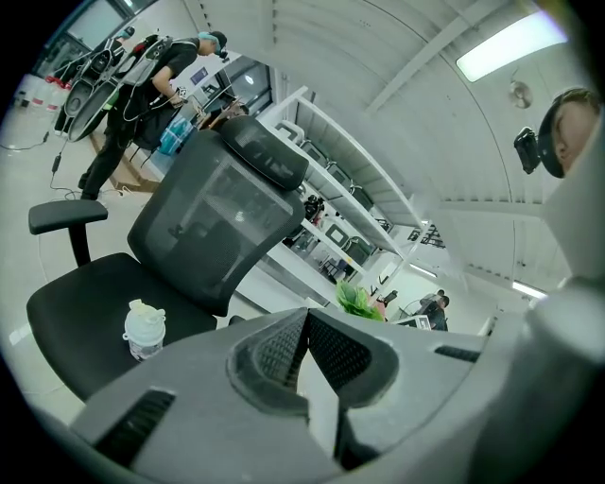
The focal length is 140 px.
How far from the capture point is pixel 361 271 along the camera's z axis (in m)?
1.328

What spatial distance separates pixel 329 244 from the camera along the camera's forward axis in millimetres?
1232

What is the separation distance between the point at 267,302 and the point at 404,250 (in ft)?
5.425

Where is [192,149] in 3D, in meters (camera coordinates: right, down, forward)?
(-0.390, -0.310, 0.368)

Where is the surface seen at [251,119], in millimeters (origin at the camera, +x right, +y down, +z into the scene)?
(-192, -434, 408)

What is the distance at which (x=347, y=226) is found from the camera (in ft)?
4.543

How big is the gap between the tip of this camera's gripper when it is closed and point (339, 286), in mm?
327

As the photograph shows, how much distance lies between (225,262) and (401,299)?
219.32 inches

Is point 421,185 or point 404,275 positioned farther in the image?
point 404,275

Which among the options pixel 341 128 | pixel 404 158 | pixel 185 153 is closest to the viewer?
pixel 185 153

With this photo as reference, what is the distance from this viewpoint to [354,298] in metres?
0.376

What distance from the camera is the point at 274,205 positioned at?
0.487m

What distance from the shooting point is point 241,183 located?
1.451 ft

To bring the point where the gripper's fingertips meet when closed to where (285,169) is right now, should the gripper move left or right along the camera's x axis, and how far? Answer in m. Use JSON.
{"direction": "left", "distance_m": 0.074}

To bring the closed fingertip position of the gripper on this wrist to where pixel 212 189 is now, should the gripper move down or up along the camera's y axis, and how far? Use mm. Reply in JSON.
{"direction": "up", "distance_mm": 217}

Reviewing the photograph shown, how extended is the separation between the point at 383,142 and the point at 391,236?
1497 millimetres

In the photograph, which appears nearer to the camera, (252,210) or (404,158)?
(252,210)

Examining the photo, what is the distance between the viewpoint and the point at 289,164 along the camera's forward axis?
0.462 meters

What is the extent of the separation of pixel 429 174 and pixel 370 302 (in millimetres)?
2109

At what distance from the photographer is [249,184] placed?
0.452 meters

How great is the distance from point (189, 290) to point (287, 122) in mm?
1492

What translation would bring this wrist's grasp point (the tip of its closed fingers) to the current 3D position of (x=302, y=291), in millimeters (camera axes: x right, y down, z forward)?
(-49, 706, 1870)

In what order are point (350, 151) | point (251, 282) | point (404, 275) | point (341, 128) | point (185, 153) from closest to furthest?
point (185, 153) < point (341, 128) < point (350, 151) < point (251, 282) < point (404, 275)

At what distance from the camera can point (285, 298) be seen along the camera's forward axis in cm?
170.4

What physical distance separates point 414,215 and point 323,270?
3.501m

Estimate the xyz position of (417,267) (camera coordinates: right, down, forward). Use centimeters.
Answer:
(399.0, 103.0, 423.9)

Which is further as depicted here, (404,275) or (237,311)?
(404,275)
